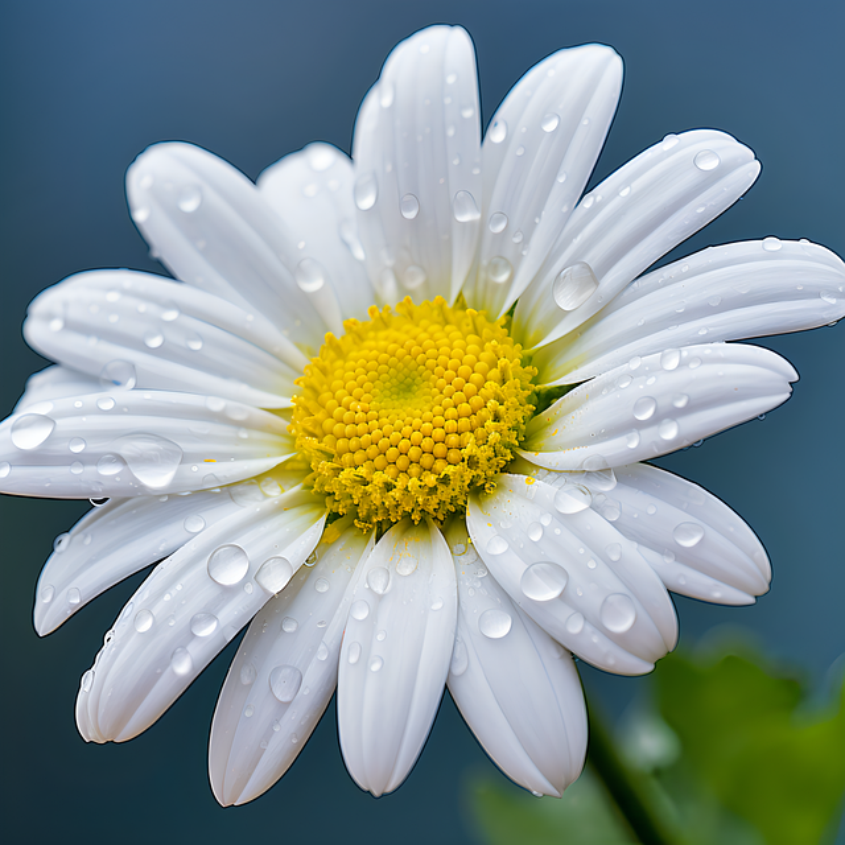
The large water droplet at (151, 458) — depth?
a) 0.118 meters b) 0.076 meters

b

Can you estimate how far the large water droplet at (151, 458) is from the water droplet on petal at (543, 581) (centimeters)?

2.8 centimeters.

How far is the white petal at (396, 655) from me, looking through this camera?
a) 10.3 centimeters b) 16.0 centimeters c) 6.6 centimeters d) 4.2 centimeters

c

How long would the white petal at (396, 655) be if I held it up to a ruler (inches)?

0.6 inches.

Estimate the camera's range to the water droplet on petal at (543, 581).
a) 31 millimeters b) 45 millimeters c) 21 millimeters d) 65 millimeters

d

